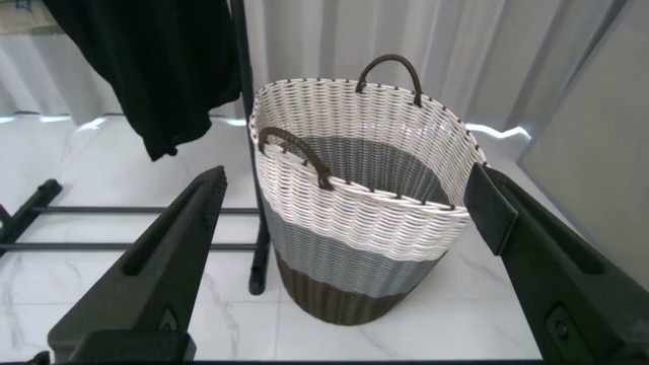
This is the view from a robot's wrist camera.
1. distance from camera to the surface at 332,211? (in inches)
around 20.5 in
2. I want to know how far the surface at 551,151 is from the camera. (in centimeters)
around 118.8 cm
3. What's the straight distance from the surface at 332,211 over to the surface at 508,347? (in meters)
around 0.589 m
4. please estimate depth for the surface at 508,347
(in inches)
around 29.8 in
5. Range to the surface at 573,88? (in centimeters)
around 112.5 cm
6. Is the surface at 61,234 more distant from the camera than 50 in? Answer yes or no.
no
